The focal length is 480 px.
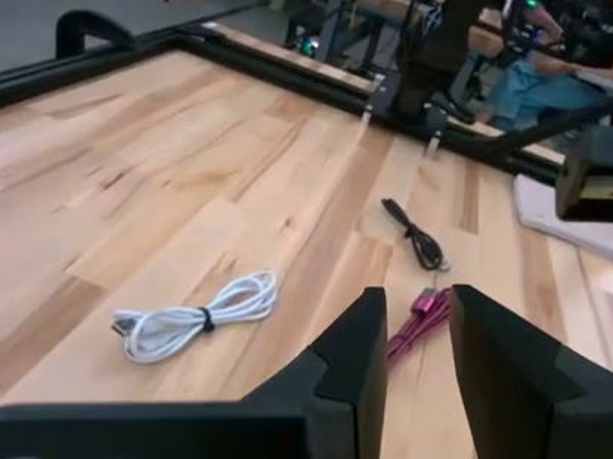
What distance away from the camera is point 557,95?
2159 millimetres

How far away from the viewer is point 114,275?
363mm

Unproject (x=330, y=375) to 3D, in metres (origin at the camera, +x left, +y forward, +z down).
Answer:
(-0.003, 0.066, 0.020)

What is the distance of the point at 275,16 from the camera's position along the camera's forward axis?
13.445 ft

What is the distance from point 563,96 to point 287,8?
2931 mm

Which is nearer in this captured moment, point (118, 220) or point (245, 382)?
point (245, 382)

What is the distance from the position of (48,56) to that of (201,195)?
8.362 ft

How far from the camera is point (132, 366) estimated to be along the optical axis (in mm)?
306

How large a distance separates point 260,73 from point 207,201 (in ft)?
1.18

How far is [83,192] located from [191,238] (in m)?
0.10

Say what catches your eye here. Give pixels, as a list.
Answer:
- cables [412, 337]

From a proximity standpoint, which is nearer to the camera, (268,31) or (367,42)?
(367,42)

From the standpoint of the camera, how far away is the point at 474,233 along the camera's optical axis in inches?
20.79

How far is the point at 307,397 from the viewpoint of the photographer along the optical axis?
0.197 feet

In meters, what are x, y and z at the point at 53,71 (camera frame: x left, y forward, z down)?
(0.274, 0.563, -0.174)

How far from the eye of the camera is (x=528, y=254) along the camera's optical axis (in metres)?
0.52

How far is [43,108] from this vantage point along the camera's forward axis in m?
0.53

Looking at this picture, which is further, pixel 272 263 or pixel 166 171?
pixel 166 171
